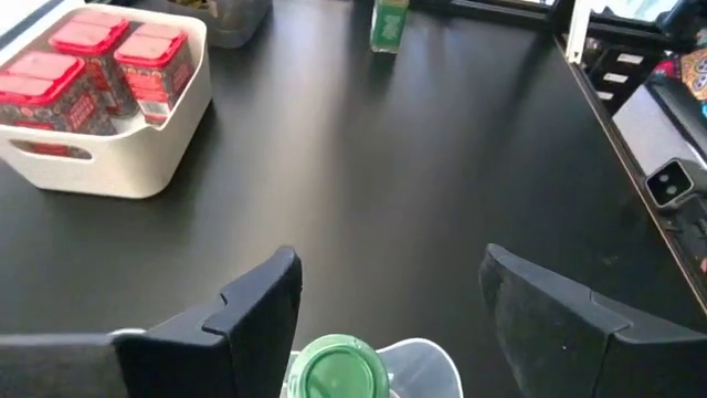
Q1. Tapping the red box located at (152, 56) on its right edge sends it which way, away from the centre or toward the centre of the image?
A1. Away from the centre.

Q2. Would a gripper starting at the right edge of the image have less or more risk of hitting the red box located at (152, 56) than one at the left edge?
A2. Less.

